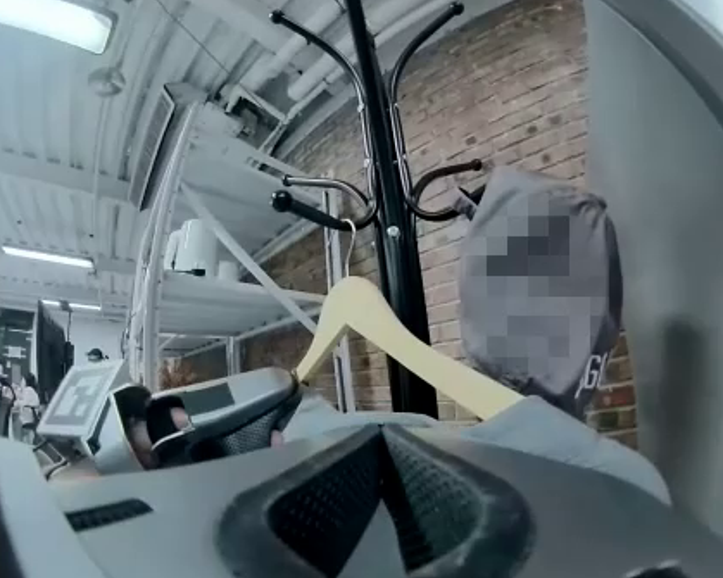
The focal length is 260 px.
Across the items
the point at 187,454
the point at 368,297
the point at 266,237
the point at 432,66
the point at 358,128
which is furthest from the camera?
the point at 266,237

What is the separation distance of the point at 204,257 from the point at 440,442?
3.096 ft

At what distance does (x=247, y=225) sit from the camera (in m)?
1.217

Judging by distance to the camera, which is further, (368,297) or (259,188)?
(259,188)

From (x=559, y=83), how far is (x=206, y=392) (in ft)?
3.642

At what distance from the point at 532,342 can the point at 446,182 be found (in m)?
0.800

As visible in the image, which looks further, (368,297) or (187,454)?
(368,297)

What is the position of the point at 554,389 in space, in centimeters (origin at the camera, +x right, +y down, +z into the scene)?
(12.7, 6.6, 14.0)

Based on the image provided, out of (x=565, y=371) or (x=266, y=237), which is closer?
(x=565, y=371)

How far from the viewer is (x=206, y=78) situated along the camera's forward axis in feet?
4.215

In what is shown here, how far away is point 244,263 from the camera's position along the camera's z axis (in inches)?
29.05

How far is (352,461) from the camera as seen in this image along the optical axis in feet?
0.265

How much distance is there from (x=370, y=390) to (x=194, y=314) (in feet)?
2.461

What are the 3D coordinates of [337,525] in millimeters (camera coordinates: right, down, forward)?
(-9, 80, 70)

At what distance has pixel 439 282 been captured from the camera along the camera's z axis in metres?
0.797

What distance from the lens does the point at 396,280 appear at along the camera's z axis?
29.2 cm

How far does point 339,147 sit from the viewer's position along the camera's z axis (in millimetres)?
1254

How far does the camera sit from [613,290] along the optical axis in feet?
0.447

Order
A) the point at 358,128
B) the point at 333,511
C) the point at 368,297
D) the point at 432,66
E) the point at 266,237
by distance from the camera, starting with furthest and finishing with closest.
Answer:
the point at 266,237
the point at 358,128
the point at 432,66
the point at 368,297
the point at 333,511

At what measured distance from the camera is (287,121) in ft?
4.371

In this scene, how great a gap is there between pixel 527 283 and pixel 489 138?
2.658 feet

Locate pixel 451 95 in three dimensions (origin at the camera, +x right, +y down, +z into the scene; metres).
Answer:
(0.334, -0.751, 0.850)

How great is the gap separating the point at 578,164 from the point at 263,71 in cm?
141.5
